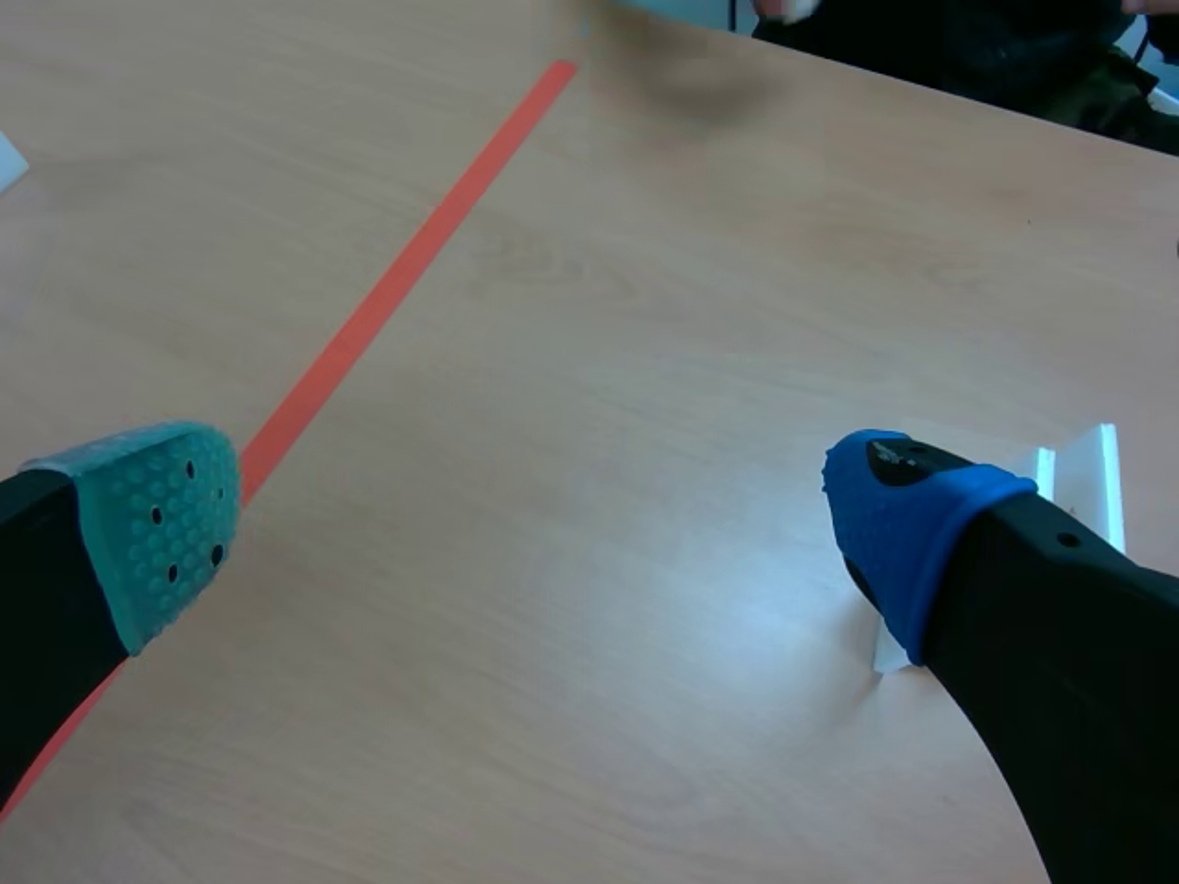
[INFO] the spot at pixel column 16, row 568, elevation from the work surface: 254mm
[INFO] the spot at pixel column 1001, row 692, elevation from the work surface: 250mm
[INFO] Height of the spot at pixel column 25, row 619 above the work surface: 249mm
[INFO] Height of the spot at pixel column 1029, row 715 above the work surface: 254mm
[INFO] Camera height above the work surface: 333mm
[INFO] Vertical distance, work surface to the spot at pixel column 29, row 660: 246mm
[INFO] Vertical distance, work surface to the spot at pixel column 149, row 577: 236mm
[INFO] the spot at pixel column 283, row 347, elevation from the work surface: 0mm
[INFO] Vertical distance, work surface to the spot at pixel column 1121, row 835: 260mm
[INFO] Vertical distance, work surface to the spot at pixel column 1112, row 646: 269mm
